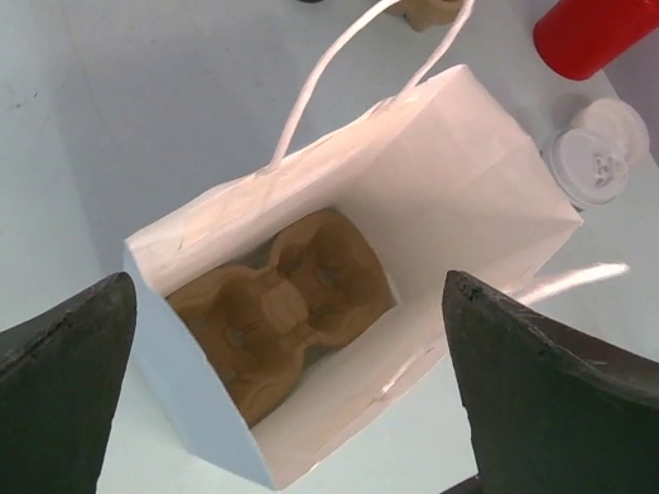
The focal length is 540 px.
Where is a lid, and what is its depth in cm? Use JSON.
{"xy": [583, 153], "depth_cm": 53.8}
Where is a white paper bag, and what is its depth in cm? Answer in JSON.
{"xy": [431, 171], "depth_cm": 36.7}
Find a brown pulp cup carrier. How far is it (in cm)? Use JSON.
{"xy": [285, 307], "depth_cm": 41.8}
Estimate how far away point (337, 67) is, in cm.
61.8
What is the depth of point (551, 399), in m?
0.09
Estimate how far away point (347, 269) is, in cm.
48.5
